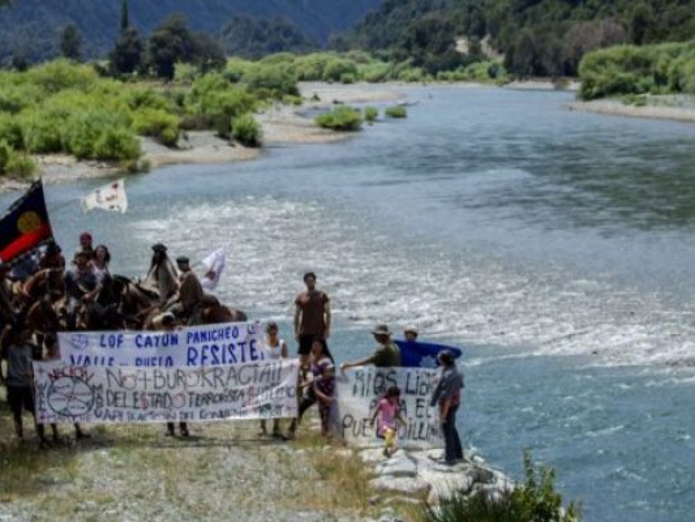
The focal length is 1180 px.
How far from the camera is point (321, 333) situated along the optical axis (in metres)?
18.9

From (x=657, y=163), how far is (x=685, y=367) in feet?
141

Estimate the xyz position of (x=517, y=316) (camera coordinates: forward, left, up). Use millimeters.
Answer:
(29268, -4205, -1375)

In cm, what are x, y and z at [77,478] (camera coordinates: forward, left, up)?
(1590, 360, -290)

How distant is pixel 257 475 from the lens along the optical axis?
1632 centimetres

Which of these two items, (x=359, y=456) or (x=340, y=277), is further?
(x=340, y=277)

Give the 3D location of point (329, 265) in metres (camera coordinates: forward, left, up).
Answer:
(37.00, 0.57, -0.14)

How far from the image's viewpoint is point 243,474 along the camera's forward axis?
16297 millimetres

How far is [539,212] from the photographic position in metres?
48.0

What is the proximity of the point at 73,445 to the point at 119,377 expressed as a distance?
117cm

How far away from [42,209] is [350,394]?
22.0 feet

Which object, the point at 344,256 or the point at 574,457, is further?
the point at 344,256

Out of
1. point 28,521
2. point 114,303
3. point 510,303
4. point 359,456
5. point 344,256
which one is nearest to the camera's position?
point 28,521

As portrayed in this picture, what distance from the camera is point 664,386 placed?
22.9 metres

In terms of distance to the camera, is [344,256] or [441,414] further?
[344,256]

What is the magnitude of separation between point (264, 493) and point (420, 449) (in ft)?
9.17

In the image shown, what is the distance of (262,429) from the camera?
18560mm

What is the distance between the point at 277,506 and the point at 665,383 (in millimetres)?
10861

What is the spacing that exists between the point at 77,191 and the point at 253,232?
17202 millimetres

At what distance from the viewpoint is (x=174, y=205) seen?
52.2 m

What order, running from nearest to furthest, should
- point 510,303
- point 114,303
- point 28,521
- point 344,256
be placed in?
point 28,521, point 114,303, point 510,303, point 344,256

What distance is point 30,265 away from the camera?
21544 mm

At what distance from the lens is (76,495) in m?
15.2
